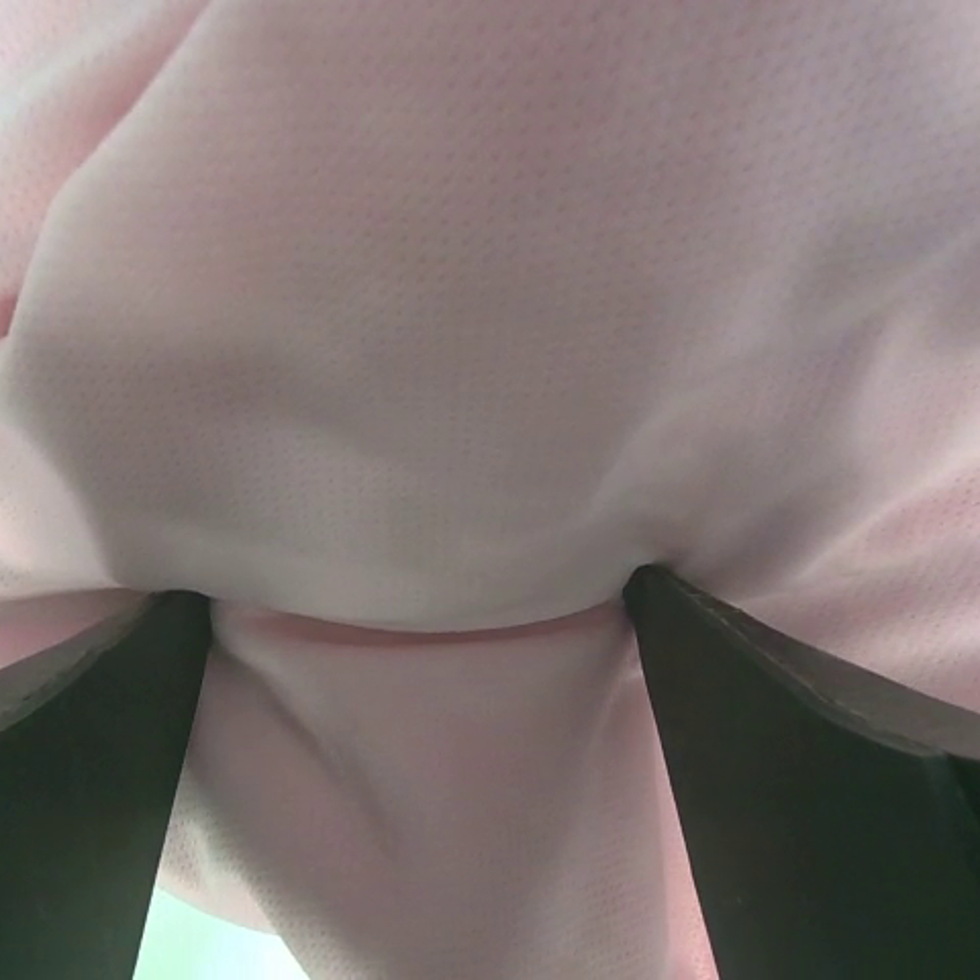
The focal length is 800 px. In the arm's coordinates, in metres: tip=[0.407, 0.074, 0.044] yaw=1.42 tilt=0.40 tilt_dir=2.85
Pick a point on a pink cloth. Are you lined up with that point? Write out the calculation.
Pink cloth: at (395, 321)
Where the gripper would land: (419, 594)
Offset right in the picture: about -0.005 m
Offset up in the picture: about 0.058 m
Picture right, in the arm's axes = (cos(yaw), sin(yaw)) = (cos(1.42), sin(1.42)) = (0.150, 0.989)
Picture up, in the arm's axes = (-sin(yaw), cos(yaw)) = (-0.989, 0.150)
Move = offset right * picture right + offset up * picture up = -0.005 * (0.150, 0.989) + 0.058 * (-0.989, 0.150) = (-0.058, 0.004) m
Target = tip + move = (0.407, 0.074) + (-0.058, 0.004) = (0.349, 0.078) m
Distance to move = sqrt((-0.058)^2 + 0.004^2) = 0.058 m
Lined up (within 0.02 m)? 0.058 >= 0.02, so no
